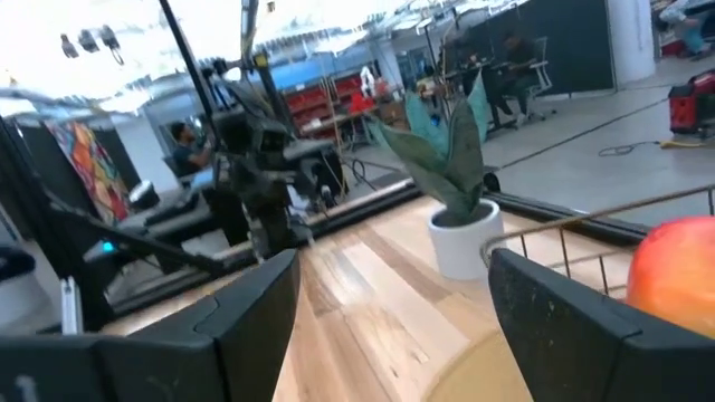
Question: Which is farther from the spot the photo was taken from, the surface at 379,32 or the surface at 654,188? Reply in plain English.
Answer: In this photo, of the surface at 379,32 and the surface at 654,188, the more distant one is the surface at 379,32.

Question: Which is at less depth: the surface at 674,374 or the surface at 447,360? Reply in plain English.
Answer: The nearer to the camera, of the surface at 674,374 and the surface at 447,360, is the surface at 674,374.

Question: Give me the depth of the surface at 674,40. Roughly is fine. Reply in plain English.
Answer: From the lens, the surface at 674,40 is about 14 feet away.

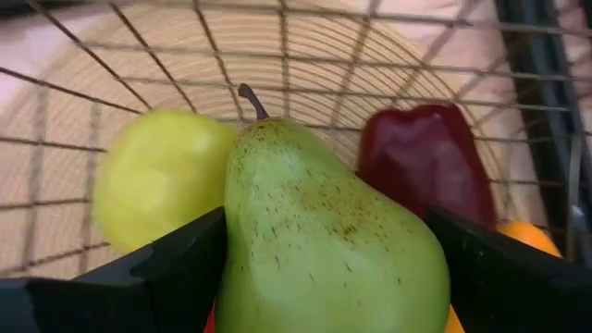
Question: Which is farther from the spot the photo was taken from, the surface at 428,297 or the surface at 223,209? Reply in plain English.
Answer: In this photo, of the surface at 428,297 and the surface at 223,209, the more distant one is the surface at 223,209.

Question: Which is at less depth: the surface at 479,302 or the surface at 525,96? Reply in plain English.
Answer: The nearer to the camera, of the surface at 479,302 and the surface at 525,96, is the surface at 479,302.

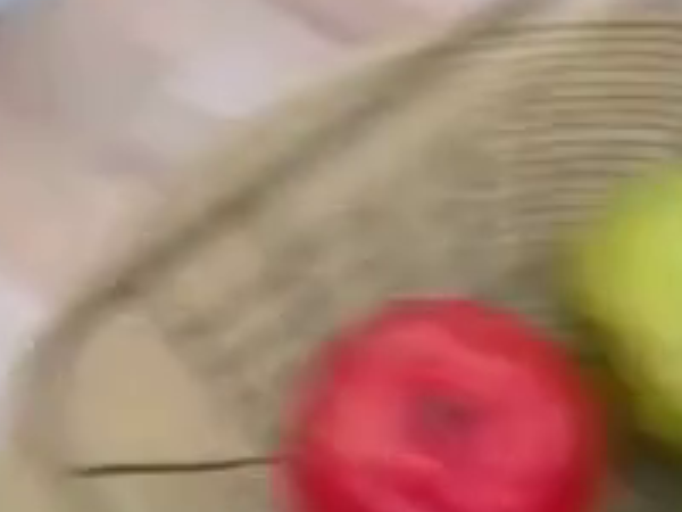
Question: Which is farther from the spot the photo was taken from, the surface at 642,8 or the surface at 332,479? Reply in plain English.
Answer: In this photo, of the surface at 642,8 and the surface at 332,479, the more distant one is the surface at 642,8.

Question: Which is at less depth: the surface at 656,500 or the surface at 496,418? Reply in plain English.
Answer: The nearer to the camera, of the surface at 656,500 and the surface at 496,418, is the surface at 496,418.

